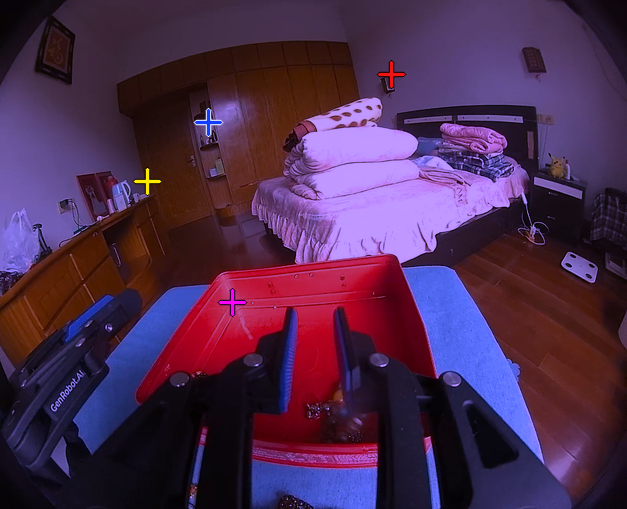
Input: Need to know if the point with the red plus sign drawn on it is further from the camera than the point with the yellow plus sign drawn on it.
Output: No.
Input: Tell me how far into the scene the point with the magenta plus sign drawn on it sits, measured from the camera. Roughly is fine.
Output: Approx. 35 cm.
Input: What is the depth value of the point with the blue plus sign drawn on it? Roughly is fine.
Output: Approx. 284 cm.
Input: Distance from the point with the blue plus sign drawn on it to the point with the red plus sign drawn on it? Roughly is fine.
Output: Approx. 266 cm.
